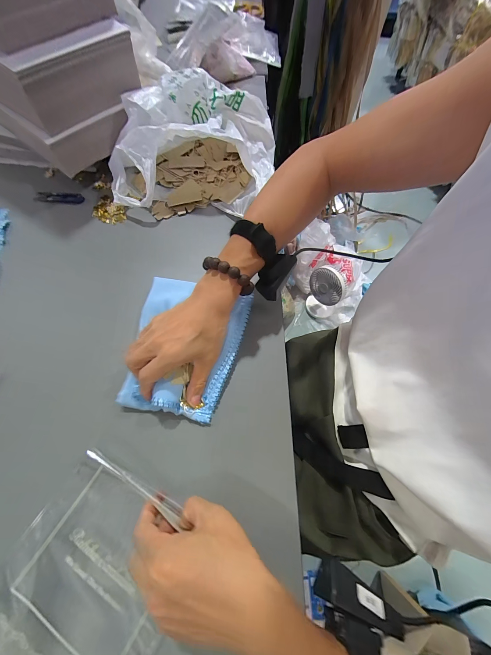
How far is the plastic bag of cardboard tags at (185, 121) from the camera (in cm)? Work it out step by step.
Edge pixels: (112, 151), (274, 150)
True span across the line of sight ≈ 29.6 cm
Span in pixels = √((274 - 112)² + (151 - 150)²) = 162 px
Focal length ≈ 240 px
Depth = focal length · true span / span in pixels = 240 · 29.6 / 162 = 43.9 cm
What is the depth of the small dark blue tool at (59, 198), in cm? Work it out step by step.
Edge pixels: (35, 197), (84, 199)
True span across the line of sight ≈ 9.7 cm
Span in pixels = √((84 - 35)² + (199 - 197)²) = 49 px
Depth = focal length · true span / span in pixels = 240 · 9.7 / 49 = 47.5 cm
